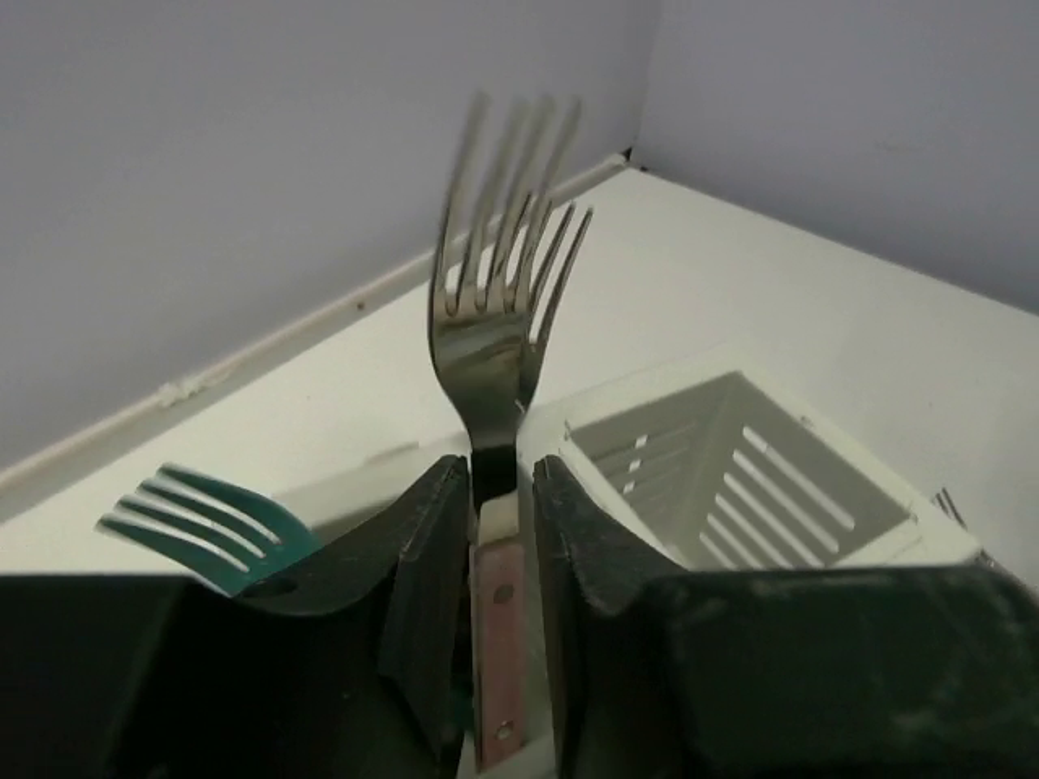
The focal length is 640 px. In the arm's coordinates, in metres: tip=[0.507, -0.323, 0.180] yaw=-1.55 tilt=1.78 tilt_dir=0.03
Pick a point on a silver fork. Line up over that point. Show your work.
Silver fork: pixel (489, 325)
Spot straight below the gripper: (496, 538)
Gap right in the picture ≈ -0.005 m
Gap up in the picture ≈ 0.045 m
Picture right, in the arm's axes = (cos(yaw), sin(yaw)) = (cos(-1.55), sin(-1.55)) = (0.021, -1.000)
Picture up, in the arm's axes = (-sin(yaw), cos(yaw)) = (1.000, 0.021)
Move = gap right × picture right + gap up × picture up = -0.005 × (0.021, -1.000) + 0.045 × (1.000, 0.021) = (0.045, 0.006) m
Goal = tip + move = (0.507, -0.323) + (0.045, 0.006) = (0.552, -0.317) m
Distance to move = √(0.045² + 0.006²) = 0.045 m
Lined up already (within 0.02 m)? 0.045 ≥ 0.02, so no
